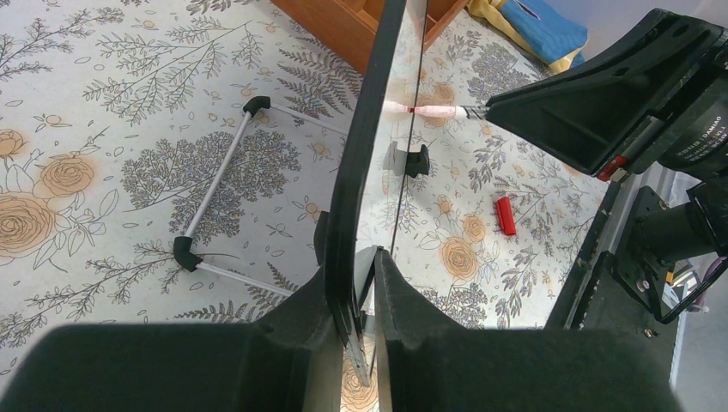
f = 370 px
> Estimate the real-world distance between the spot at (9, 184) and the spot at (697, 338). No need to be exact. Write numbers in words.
Six hundred seventy-three millimetres
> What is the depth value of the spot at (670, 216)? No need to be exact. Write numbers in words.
Four hundred thirty-eight millimetres
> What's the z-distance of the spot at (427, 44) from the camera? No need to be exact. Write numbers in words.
Three hundred ninety-eight millimetres
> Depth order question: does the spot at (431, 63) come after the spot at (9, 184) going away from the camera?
Yes
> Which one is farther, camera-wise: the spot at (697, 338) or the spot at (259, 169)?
The spot at (697, 338)
